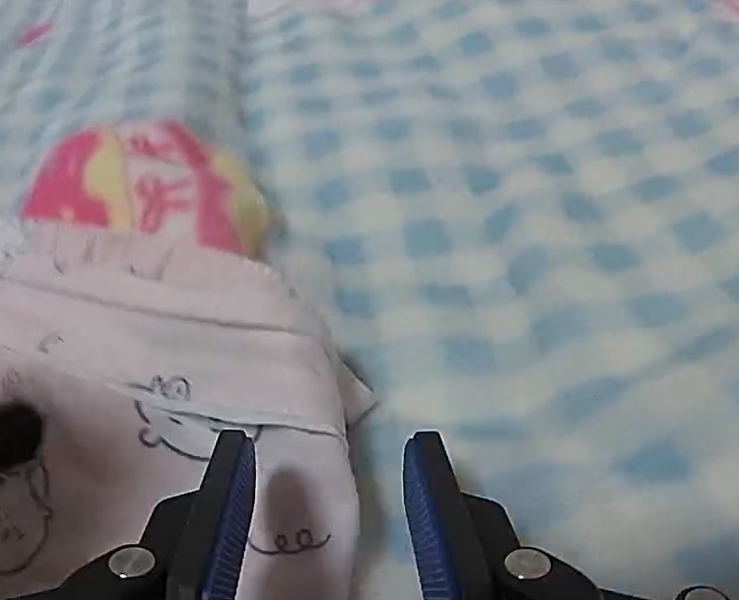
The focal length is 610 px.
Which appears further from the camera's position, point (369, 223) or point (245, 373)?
point (369, 223)

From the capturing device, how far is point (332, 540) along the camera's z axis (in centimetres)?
12.3

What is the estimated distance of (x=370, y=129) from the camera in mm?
246

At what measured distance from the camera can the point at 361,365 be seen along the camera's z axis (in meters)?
0.17

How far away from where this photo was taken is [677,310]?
0.490 ft

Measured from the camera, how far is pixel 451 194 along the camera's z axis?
0.717 ft

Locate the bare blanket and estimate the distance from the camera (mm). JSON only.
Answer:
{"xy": [672, 243], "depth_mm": 171}

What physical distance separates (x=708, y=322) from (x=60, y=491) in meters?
0.17

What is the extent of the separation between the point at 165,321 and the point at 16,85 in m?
0.24

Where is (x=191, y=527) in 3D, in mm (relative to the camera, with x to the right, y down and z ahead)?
(-26, 34, 83)

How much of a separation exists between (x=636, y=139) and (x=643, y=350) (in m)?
0.10

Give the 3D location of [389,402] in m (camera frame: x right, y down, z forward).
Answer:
(0.005, 0.027, 0.159)

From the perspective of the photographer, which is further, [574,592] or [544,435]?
[544,435]

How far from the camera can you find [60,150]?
22.7cm

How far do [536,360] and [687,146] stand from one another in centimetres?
11.1

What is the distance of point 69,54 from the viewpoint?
0.31 meters

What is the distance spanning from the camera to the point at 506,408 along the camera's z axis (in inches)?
5.90

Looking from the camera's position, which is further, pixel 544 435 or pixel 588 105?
pixel 588 105
